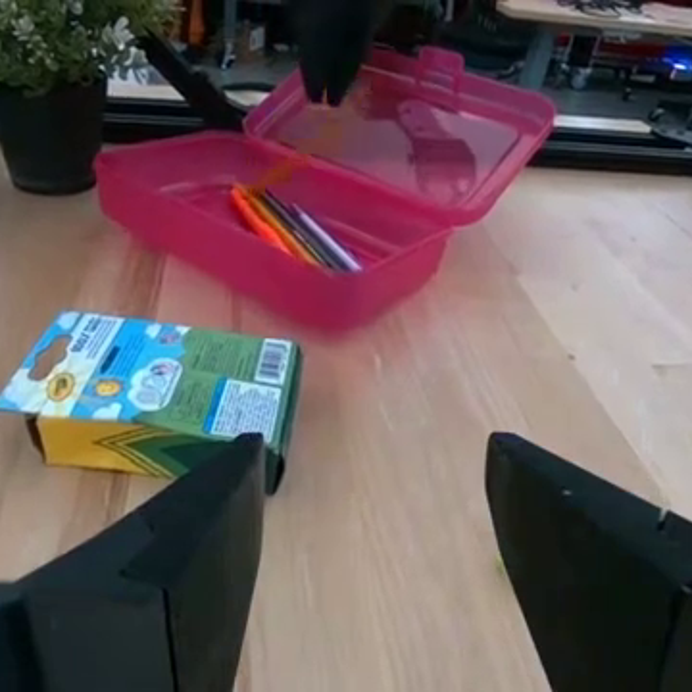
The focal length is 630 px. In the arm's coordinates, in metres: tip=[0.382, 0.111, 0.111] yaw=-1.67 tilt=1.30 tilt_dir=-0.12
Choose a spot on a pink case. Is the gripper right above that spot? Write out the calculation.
Pink case: pixel (441, 137)
Spot straight below the gripper: below the image
Error right in the image ≈ 0.088 m
Error up in the image ≈ 0.389 m
Image right, in the arm's axes = (cos(yaw), sin(yaw)) = (cos(-1.67), sin(-1.67)) = (-0.099, -0.995)
Image up, in the arm's axes = (-sin(yaw), cos(yaw)) = (0.995, -0.099)
Move = error right × image right + error up × image up = 0.088 × (-0.099, -0.995) + 0.389 × (0.995, -0.099) = (0.378, -0.126) m
New position = tip + move = (0.382, 0.111) + (0.378, -0.126) = (0.760, -0.015) m
Distance to move = √(0.378² + (-0.126)²) = 0.398 m
Lined up (within 0.02 m)? 0.398 ≥ 0.02, so no
